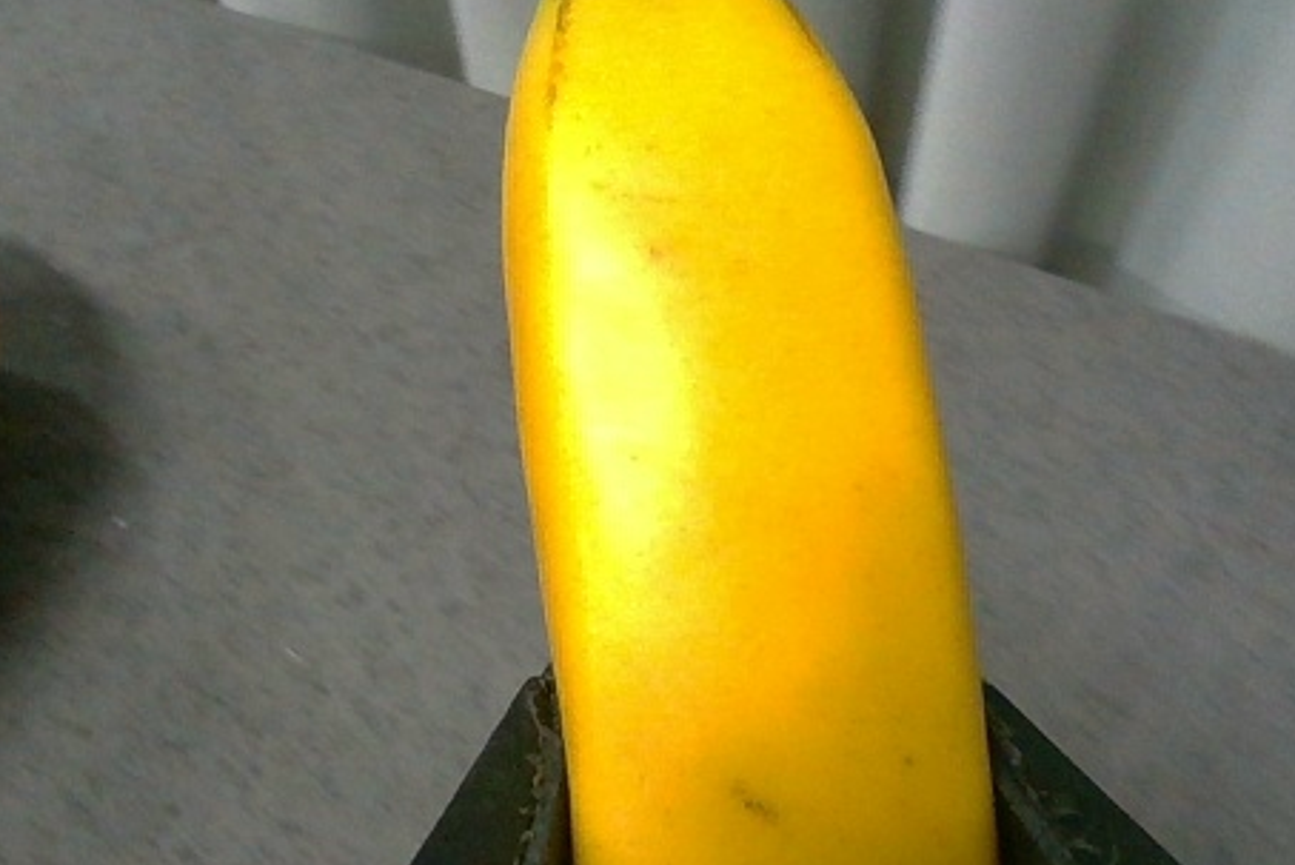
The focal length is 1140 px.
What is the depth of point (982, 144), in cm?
38.9
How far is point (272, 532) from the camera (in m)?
0.357
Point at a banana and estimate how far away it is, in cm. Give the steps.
Pixel: (737, 489)
Edges: (536, 518), (948, 485)
Size in the image = sqrt((948 - 536)^2 + (518 - 485)^2) = 413 px
Real size ≈ 2.9 cm
Distance = focal length * real size / size in the image = 1140 * 2.9 / 413 = 8.0 cm
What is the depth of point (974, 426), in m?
0.365
